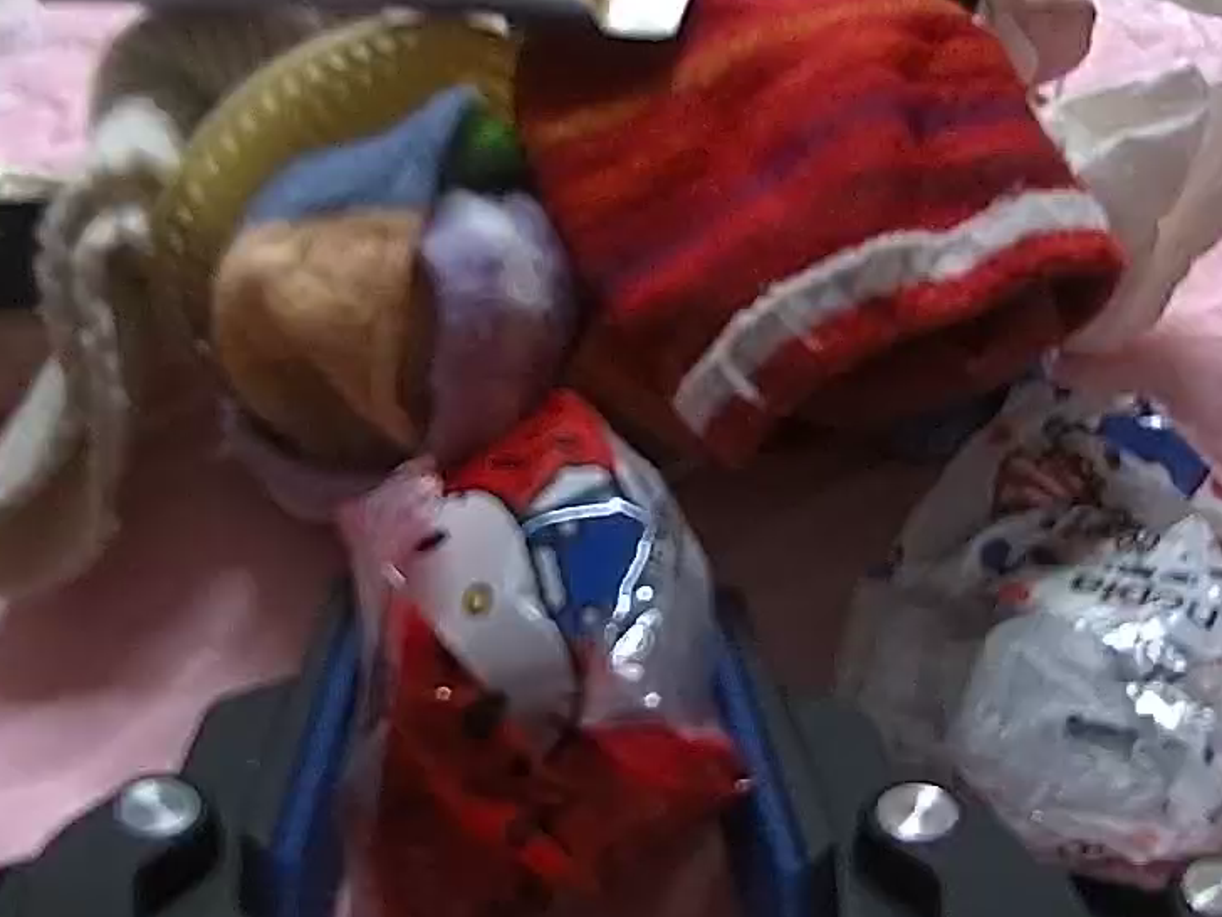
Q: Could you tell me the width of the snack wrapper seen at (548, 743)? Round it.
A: 3 centimeters
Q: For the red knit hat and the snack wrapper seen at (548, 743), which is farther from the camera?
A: the red knit hat
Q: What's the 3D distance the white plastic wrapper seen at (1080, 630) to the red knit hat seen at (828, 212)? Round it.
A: 6 centimeters
